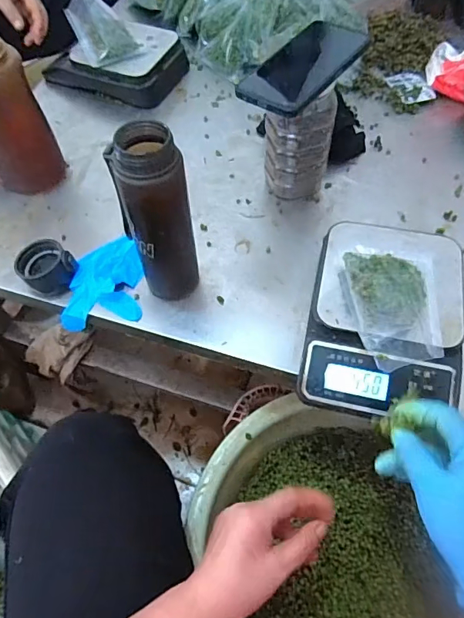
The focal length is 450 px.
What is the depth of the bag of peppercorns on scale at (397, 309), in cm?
43.6
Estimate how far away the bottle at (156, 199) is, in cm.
45.7
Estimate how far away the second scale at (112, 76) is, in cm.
76.7
